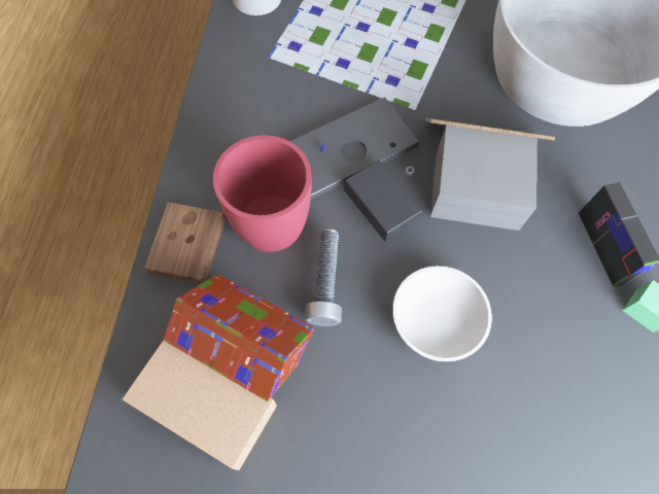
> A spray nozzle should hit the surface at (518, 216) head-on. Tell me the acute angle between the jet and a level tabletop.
0°
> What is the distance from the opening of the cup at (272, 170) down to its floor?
98 mm
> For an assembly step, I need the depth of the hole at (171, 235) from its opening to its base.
3 mm
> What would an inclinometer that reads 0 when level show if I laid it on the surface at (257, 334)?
46°
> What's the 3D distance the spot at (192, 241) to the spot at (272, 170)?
120 mm
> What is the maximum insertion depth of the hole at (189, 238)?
5 mm
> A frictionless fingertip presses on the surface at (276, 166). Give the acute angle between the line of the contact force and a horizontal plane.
5°
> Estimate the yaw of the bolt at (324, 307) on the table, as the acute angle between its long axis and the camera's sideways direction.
86°
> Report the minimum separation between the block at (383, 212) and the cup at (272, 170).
52 mm
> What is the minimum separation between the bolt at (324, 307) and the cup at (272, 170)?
21 mm
